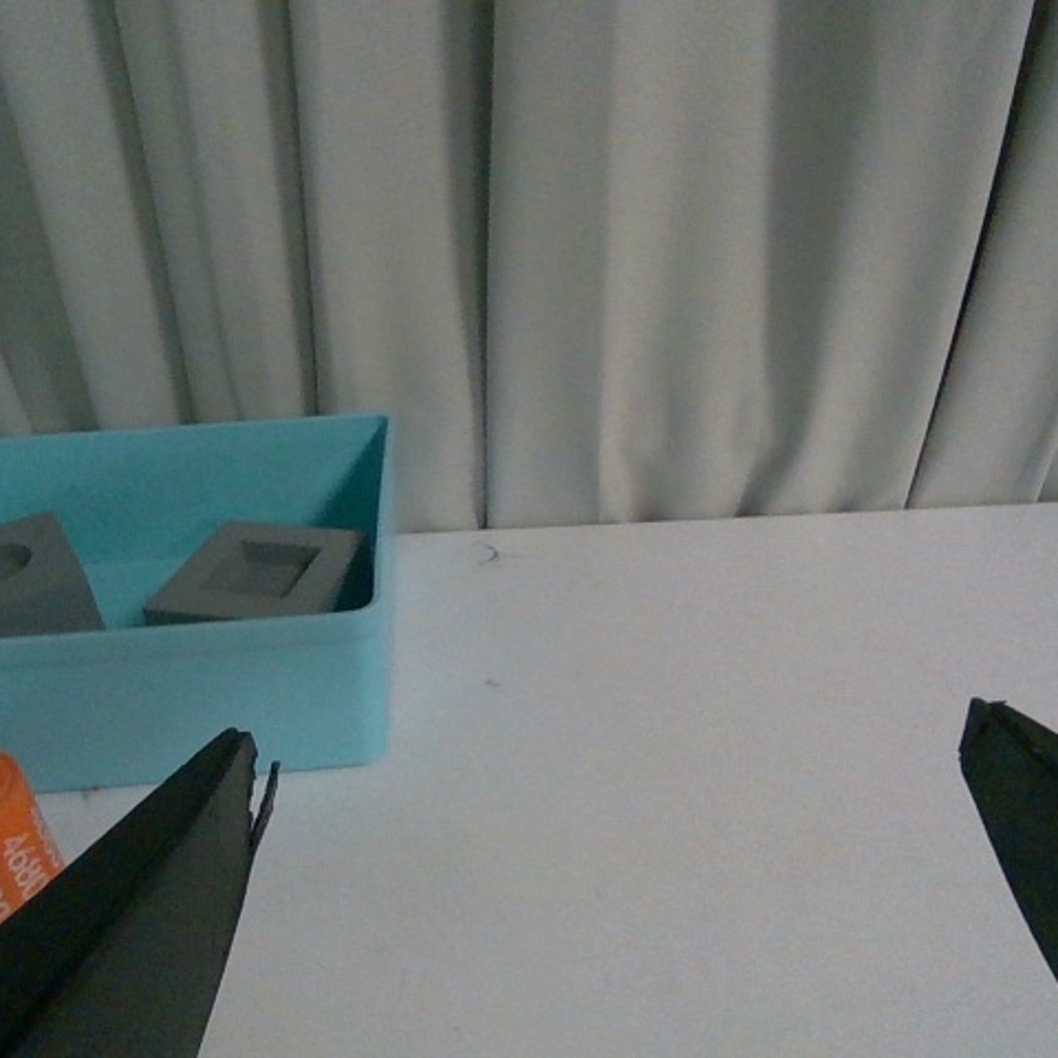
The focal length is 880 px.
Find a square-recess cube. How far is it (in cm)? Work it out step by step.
Position in the image: (254, 571)
Opposite edges: (175, 574), (351, 563)
Apparent span = √((351 − 175)² + (574 − 563)²) = 176 px
Physical span ≈ 9.2 cm
Depth = focal length × physical span / apparent span = 880 × 9.2 / 176 = 46.0 cm
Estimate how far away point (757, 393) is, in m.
0.626
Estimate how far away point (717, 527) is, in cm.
65.4
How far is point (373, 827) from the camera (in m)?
0.422
